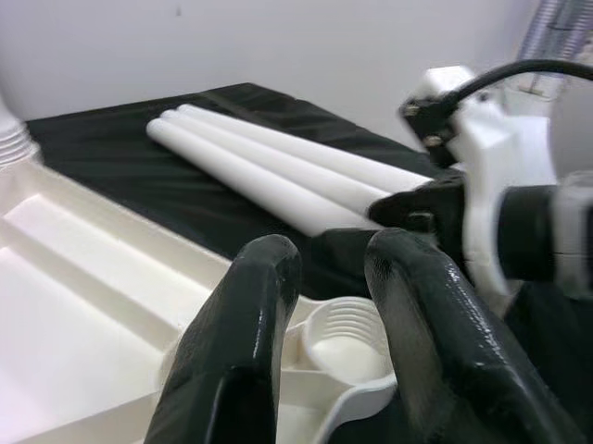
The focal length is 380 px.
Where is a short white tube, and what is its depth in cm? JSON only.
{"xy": [297, 205], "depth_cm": 29.7}
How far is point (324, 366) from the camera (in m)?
0.179
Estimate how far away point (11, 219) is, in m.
0.291
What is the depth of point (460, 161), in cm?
17.6
